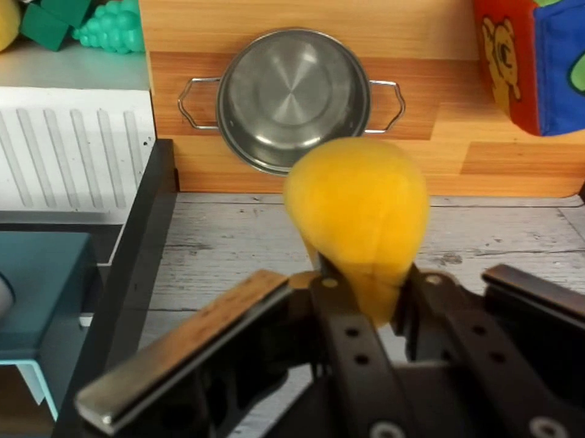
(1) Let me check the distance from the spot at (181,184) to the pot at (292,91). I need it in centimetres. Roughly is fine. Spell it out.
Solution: Twelve centimetres
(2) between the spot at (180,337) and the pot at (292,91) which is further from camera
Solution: The pot at (292,91)
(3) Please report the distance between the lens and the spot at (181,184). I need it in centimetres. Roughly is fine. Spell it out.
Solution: Thirty-six centimetres
